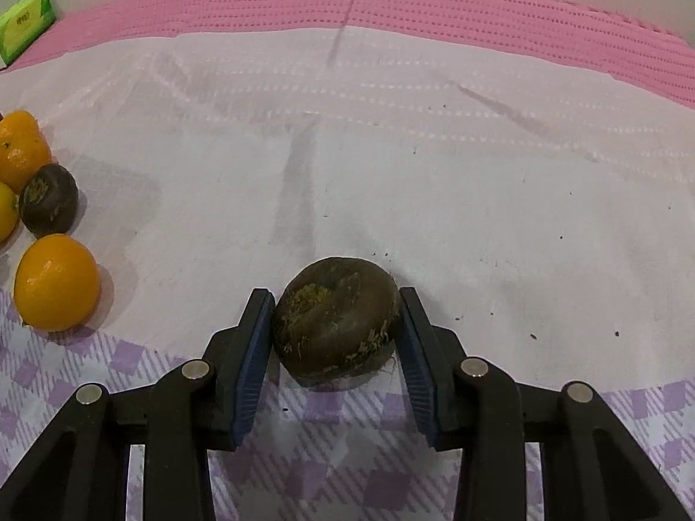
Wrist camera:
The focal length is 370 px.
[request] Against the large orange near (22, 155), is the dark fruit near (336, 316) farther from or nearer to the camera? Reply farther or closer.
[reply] closer
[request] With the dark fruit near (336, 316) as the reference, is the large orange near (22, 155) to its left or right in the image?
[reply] left
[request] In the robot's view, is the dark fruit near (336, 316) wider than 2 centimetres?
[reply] Yes.
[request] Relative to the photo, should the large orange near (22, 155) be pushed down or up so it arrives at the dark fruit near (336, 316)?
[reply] down
